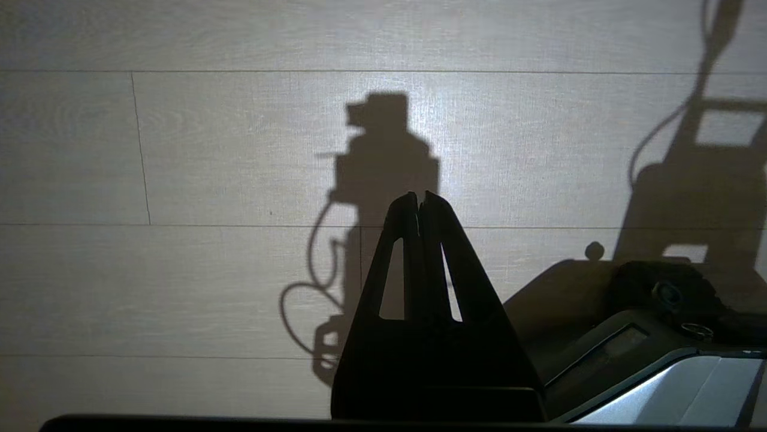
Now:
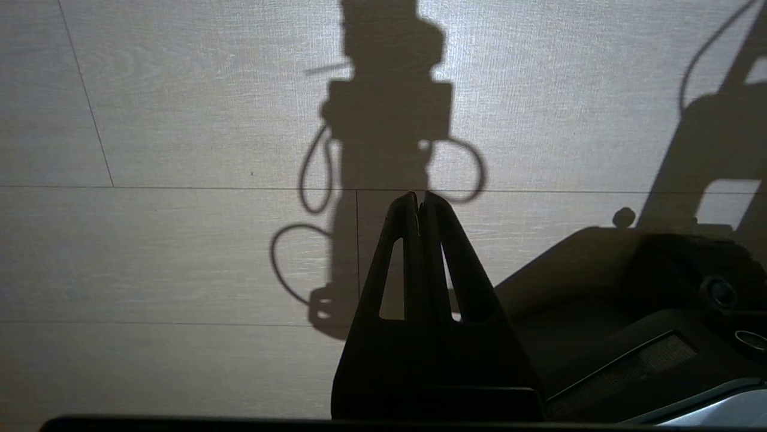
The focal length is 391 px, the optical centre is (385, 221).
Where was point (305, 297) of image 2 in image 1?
[312, 329]
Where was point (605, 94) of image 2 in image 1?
[564, 145]
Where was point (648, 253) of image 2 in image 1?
[619, 281]
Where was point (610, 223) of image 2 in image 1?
[583, 256]
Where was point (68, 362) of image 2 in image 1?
[78, 399]
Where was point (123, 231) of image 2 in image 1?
[152, 265]
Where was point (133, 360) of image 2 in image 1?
[142, 396]
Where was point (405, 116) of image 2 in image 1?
[401, 164]
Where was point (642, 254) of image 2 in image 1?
[614, 283]
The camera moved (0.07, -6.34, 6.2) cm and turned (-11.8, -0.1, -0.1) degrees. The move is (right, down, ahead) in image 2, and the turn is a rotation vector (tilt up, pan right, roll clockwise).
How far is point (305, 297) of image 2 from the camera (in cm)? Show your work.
Match in image 1: (312, 329)
Lens distortion: small
Without the rotation = (312, 329) rotated by (11.8, 0.1, 0.1) degrees = (315, 246)
Disparity in y = 246 − 297 = -51 px
Pixels from centre = 246 − 221 = 25 px
Depth = (focal length × move down − pixels from centre × move ahead) / disparity = (391 × (-6.34) − 25 × 6.2) / (-51) = (-2478.94 − 155) / (-51) = -2633.94 / (-51) = 51.6 cm
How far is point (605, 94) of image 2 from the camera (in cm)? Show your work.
Match in image 1: (564, 145)
Lens distortion: small
Without the rotation = (564, 145) rotated by (11.8, 0.1, 0.1) degrees = (577, 57)
Disparity in y = 57 − 94 = -37 px
Pixels from centre = 57 − 221 = -164 px
Depth = (focal length × move down − pixels from centre × move ahead) / disparity = (391 × (-6.34) − (-164) × 6.2) / (-37) = (-2478.94 − (-1016.8)) / (-37) = -1462.14 / (-37) = 39.5 cm
